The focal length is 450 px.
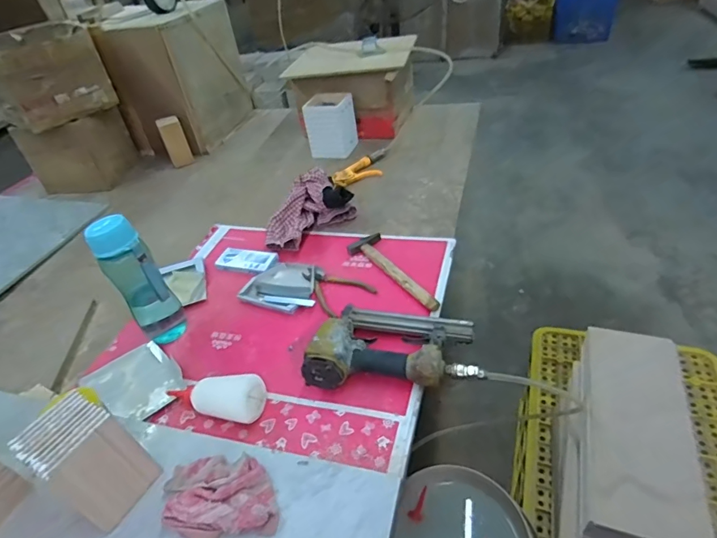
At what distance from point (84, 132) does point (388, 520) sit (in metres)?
1.222

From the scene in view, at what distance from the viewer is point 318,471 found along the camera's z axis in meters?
0.555

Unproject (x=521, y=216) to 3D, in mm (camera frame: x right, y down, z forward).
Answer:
(781, -251, 2154)

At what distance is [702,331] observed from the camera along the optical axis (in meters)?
1.489

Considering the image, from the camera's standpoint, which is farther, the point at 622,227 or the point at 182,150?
the point at 622,227

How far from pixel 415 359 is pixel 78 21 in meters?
1.367

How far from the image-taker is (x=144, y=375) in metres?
0.737

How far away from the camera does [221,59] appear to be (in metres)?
1.414

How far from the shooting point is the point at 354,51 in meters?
1.320

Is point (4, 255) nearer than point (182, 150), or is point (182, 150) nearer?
point (4, 255)

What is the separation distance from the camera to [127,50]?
121.8cm

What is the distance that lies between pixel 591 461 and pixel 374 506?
30.7 cm

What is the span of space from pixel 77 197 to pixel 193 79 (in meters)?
0.467

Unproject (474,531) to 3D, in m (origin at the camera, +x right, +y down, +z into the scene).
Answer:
(0.208, 0.472, 0.810)

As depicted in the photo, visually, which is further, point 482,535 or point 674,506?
point 482,535

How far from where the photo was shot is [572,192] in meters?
2.083

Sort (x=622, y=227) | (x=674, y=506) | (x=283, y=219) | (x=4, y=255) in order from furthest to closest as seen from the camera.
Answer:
(x=622, y=227), (x=4, y=255), (x=283, y=219), (x=674, y=506)

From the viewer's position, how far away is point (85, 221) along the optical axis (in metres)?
1.159

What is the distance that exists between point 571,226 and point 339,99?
1.368 meters

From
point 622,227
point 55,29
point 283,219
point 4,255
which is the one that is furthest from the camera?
point 622,227

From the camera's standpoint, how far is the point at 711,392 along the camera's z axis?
981 millimetres

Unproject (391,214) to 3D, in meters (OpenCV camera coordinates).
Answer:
(0.073, -0.122, 1.012)

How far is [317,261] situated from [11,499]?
58.6 cm
